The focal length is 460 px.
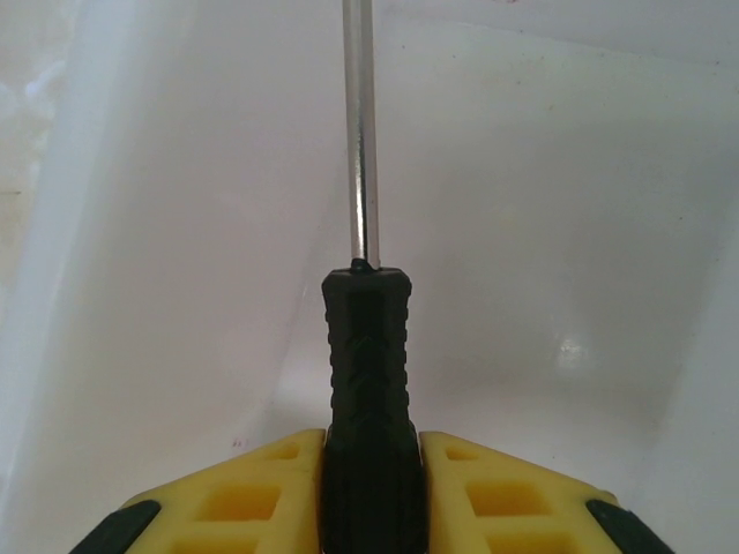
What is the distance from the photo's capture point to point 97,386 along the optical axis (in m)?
0.156

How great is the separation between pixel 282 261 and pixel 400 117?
0.180 feet

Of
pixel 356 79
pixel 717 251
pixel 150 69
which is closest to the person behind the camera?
pixel 717 251

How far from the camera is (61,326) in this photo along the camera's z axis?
0.160 metres

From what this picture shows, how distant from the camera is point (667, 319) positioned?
112mm

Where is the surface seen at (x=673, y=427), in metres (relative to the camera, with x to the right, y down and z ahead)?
(0.075, 0.036, 0.111)

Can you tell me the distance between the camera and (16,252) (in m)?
0.166

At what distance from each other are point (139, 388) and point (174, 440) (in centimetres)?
2.2

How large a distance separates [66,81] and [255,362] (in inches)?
4.85

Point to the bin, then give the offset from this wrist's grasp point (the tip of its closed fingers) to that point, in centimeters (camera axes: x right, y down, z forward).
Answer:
(554, 231), offset (4.8, -4.9, 2.5)

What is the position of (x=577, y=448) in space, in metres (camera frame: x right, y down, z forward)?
(0.054, 0.043, 0.117)

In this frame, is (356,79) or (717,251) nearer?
(717,251)

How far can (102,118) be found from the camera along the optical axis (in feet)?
0.515

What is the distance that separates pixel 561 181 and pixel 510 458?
2.94 inches

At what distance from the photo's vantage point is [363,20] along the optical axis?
0.432 feet

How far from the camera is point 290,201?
13.9 cm

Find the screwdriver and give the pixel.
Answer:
[367,347]

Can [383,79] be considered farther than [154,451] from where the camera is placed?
No

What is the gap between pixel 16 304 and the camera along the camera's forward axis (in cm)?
16.6
